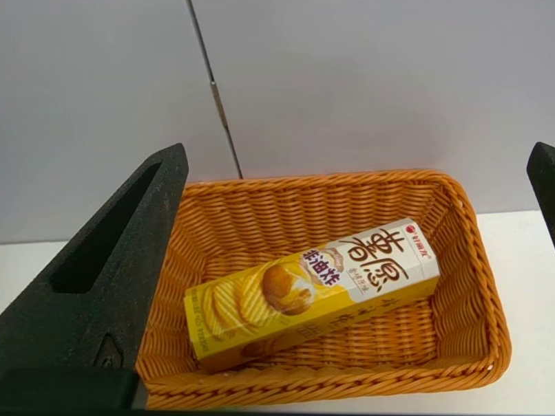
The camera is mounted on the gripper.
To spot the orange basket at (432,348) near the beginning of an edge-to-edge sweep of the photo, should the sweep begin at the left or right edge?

right

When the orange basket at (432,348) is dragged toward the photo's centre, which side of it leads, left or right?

left

